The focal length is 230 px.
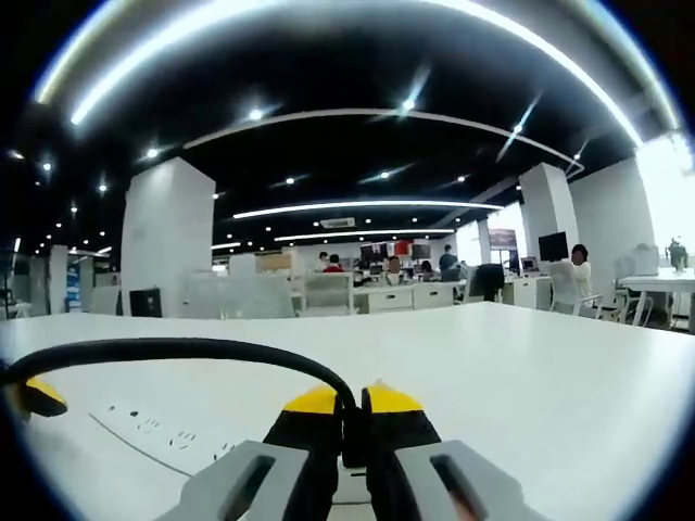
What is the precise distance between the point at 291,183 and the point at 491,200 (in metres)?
4.69

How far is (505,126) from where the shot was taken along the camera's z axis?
220.3 cm

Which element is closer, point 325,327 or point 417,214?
point 325,327

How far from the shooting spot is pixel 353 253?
5061 millimetres

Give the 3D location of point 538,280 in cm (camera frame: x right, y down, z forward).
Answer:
(227.1, 6.3, 211.1)

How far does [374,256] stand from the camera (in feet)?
15.77

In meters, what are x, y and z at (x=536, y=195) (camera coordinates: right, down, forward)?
(3.119, -1.335, 2.742)

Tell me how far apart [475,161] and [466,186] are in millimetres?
1028

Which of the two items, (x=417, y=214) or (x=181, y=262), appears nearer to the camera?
(x=181, y=262)

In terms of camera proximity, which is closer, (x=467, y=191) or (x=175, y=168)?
(x=175, y=168)

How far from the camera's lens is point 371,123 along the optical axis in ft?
8.76

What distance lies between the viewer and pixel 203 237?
2722mm

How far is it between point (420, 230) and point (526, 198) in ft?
8.26

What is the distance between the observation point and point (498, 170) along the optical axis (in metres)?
3.53

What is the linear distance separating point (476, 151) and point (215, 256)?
231.79 inches

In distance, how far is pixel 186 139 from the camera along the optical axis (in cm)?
212.6

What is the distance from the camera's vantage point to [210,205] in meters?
2.85

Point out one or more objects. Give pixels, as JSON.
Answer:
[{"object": "black cable", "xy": [185, 350]}]
